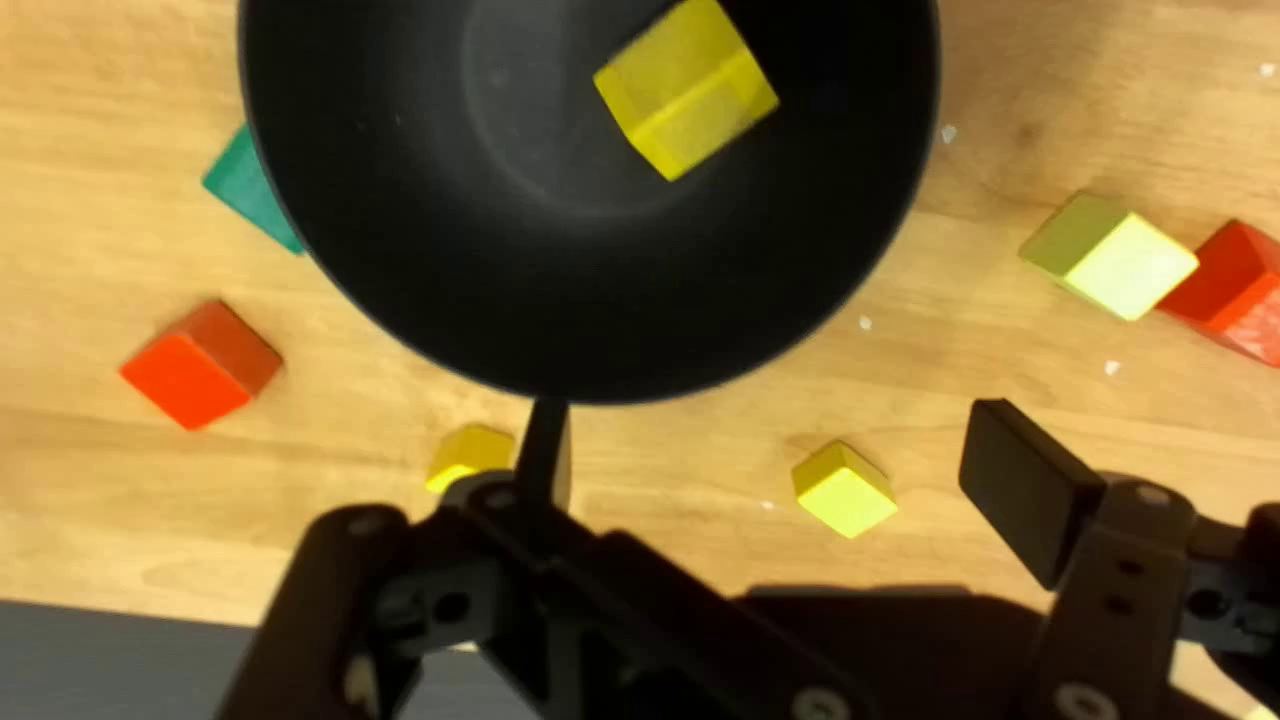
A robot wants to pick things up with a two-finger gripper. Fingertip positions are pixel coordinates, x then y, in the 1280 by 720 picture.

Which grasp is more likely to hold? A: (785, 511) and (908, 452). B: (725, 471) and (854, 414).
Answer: A

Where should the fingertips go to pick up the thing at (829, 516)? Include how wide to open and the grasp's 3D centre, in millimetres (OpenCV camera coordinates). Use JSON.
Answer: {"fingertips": [[797, 527], [893, 429]], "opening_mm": 70, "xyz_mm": [90, 53, 333]}

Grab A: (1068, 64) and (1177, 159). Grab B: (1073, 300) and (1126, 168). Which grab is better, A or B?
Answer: B

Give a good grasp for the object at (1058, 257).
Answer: [[1036, 321], [1169, 142]]

